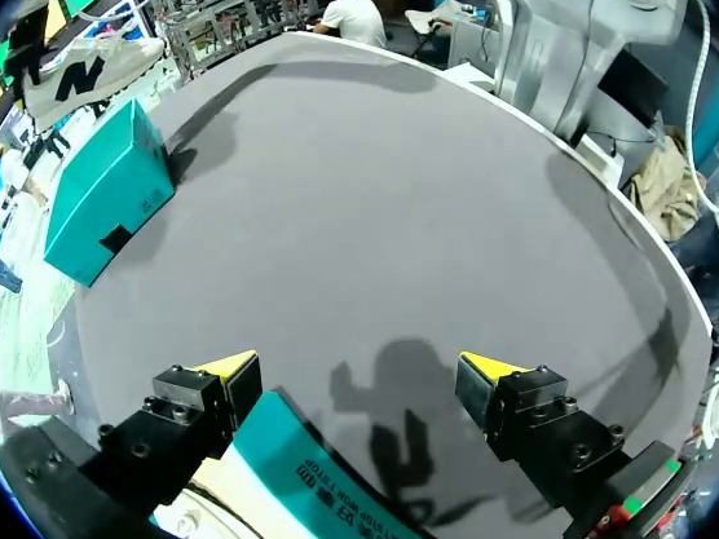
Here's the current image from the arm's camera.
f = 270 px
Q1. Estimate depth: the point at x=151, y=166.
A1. 348 mm

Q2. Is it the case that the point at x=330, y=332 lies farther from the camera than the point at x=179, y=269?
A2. no

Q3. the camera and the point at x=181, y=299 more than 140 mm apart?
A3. yes

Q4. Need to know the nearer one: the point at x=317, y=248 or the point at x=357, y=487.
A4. the point at x=357, y=487

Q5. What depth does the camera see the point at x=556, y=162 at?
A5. 372 mm

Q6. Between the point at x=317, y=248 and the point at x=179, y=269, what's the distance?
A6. 223 mm

